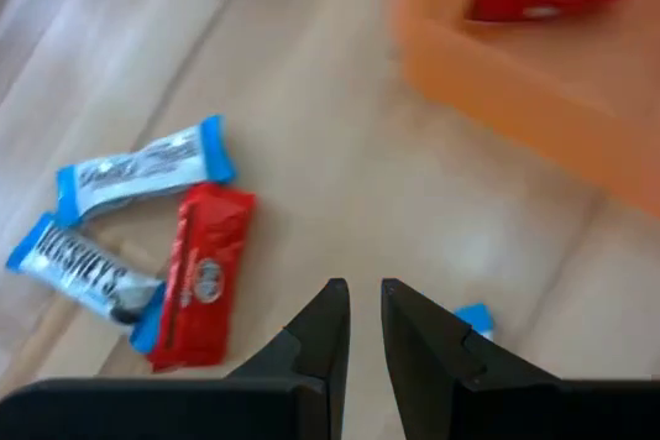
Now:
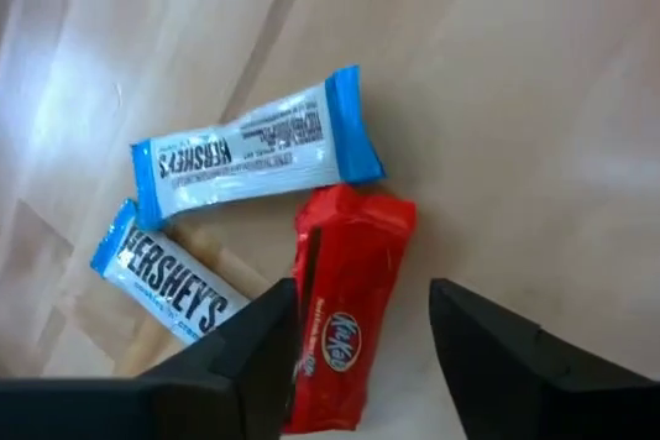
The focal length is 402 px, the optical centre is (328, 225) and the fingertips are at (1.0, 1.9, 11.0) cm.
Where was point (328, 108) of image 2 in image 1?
[202, 137]
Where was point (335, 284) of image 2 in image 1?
[204, 239]
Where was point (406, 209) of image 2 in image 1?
[250, 196]
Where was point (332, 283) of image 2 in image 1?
[202, 237]
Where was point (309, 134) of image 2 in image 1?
[189, 152]
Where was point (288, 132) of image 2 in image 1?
[176, 152]
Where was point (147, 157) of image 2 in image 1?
[70, 175]
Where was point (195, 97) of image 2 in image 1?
[111, 137]
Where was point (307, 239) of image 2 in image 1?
[186, 212]
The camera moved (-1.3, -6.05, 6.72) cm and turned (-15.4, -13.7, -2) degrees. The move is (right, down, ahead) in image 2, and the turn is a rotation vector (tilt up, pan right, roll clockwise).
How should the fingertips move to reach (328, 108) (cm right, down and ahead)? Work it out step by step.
Match in image 1: (202, 137)
Lens distortion: small
With the camera's turn undone = (202, 137) rotated by (15.4, 13.7, 2) degrees = (300, 17)
Parallax in y = 17 - 108 = -91 px
Pixels from centre = 17 - 225 = -208 px
Depth = (focal length * move down - pixels from centre * move ahead) / parallax = (402 * (-6.05) - (-208) * 6.72) / (-91) = (-2432.1 - (-1397.76)) / (-91) = -1034.34 / (-91) = 11.4 cm
Right of the camera = (x - centre x) * depth / focal length = (328 - 328) * 11.4 / 402 = 0.0 cm
Down from the camera = (y - centre y) * depth / focal length = (108 - 225) * 11.4 / 402 = -3.3 cm
Offset = (right, down, depth) - fingertips = (0.0, -3.3, 11.4) - (1.0, 1.9, 11.0) = (-1.0, -5.2, 0.4) cm
Between the fingers? no
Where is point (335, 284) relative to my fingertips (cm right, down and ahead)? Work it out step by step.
Match in image 1: (204, 239)
Lens distortion: small
With the camera's turn undone = (204, 239) rotated by (15.4, 13.7, 2) degrees = (304, 128)
Parallax in y = 128 - 284 = -156 px
Pixels from centre = 128 - 225 = -97 px
Depth = (focal length * move down - pixels from centre * move ahead) / parallax = (402 * (-6.05) - (-97) * 6.72) / (-156) = (-2432.1 - (-651.84)) / (-156) = -1780.26 / (-156) = 11.4 cm
Right of the camera = (x - centre x) * depth / focal length = (335 - 328) * 11.4 / 402 = 0.2 cm
Down from the camera = (y - centre y) * depth / focal length = (284 - 225) * 11.4 / 402 = 1.7 cm
Offset = (right, down, depth) - fingertips = (0.2, 1.7, 11.4) - (1.0, 1.9, 11.0) = (-0.8, -0.2, 0.4) cm
Between the fingers? yes
